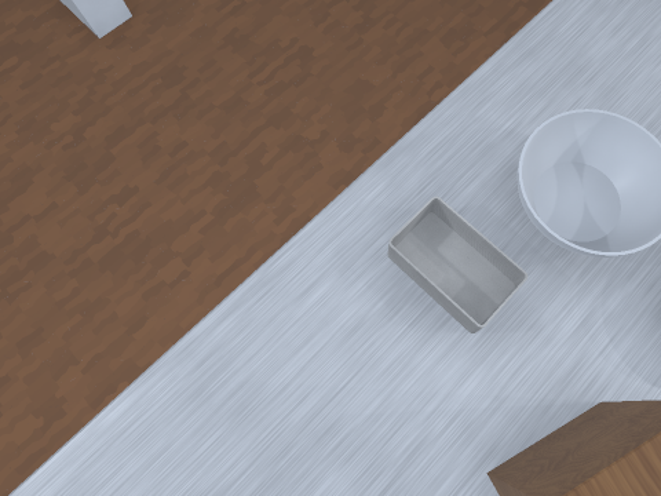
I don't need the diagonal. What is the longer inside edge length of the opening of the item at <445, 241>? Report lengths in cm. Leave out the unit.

8.8

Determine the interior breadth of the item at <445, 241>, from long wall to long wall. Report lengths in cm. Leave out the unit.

5.0

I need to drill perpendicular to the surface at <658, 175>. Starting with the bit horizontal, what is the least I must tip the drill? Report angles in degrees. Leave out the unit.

20

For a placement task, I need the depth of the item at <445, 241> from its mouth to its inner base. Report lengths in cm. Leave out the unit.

2.7

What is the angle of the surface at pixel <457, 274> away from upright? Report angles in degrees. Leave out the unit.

90

